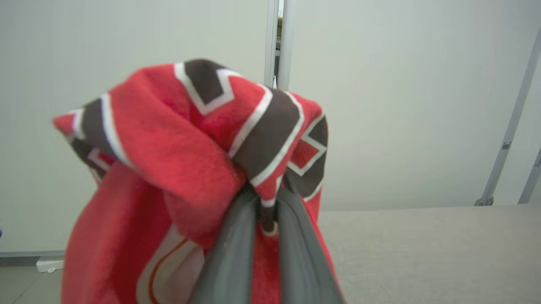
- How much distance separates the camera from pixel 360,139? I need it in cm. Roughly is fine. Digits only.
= 76
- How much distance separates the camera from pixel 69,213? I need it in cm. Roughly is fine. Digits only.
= 65
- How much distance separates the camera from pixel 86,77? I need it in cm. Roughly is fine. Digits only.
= 54
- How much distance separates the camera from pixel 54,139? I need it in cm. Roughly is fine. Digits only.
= 57
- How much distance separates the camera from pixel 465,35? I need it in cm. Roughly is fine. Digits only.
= 68
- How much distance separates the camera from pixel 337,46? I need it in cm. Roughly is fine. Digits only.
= 64
